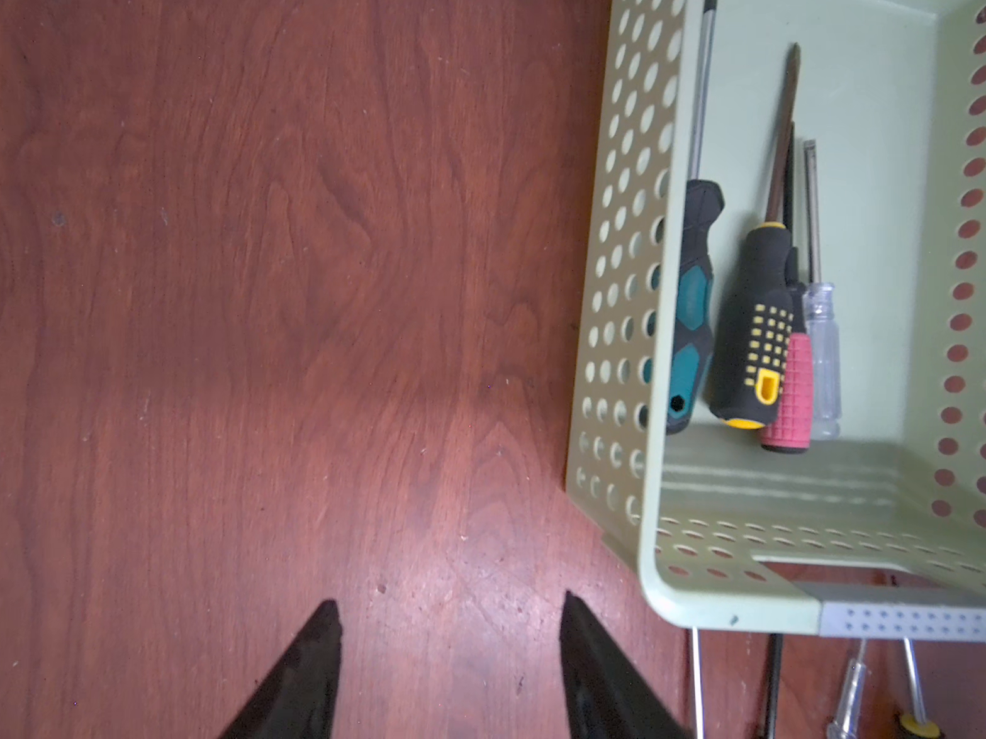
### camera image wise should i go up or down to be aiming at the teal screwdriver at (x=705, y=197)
up

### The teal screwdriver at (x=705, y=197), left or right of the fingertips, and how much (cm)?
right: 11.2

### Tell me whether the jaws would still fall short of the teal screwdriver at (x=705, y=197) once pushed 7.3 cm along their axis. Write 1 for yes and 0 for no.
1

